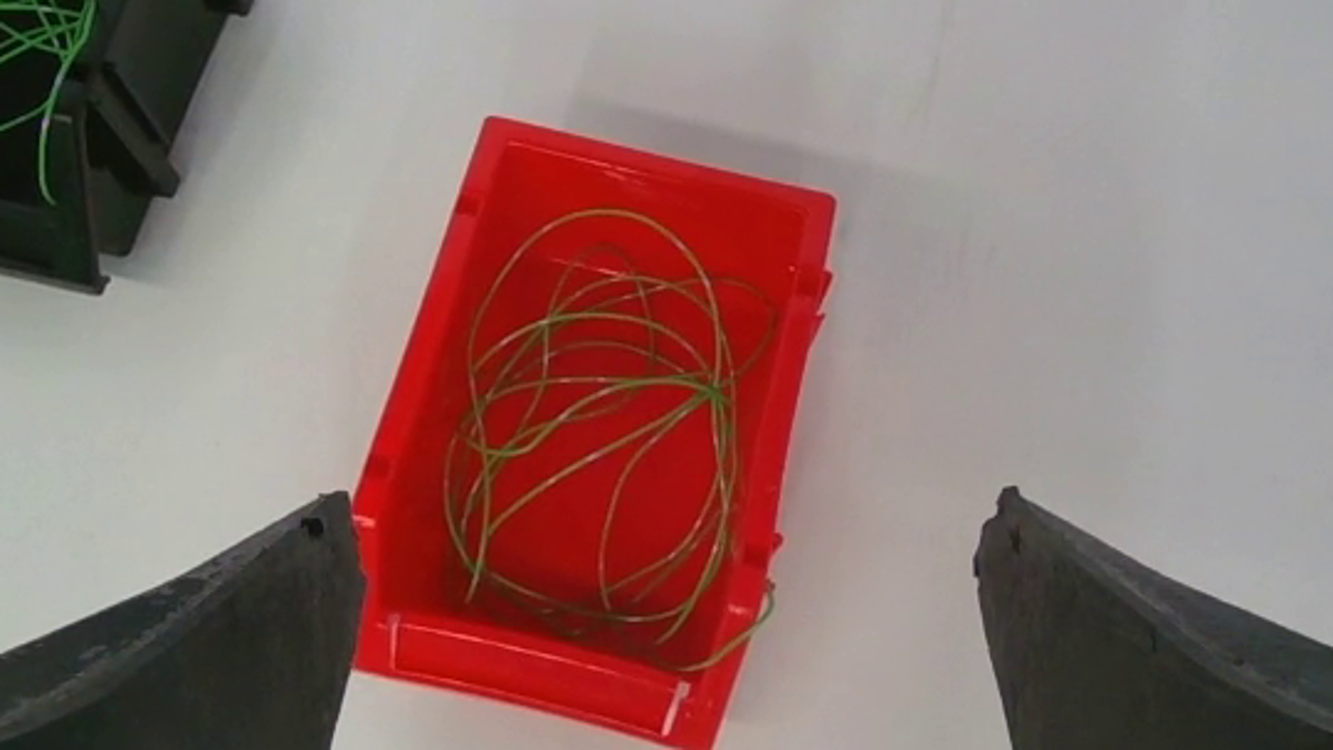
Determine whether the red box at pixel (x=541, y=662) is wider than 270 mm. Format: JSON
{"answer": false}

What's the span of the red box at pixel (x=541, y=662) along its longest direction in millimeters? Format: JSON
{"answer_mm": 178}

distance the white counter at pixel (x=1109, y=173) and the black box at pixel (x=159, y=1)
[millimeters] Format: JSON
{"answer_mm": 377}

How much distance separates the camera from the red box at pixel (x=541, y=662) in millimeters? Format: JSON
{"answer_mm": 324}

